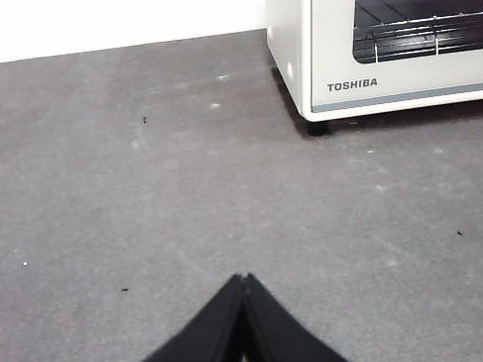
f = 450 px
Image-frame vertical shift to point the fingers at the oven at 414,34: up
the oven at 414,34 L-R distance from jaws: right by 0.132 meters
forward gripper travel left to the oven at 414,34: 0.269 meters
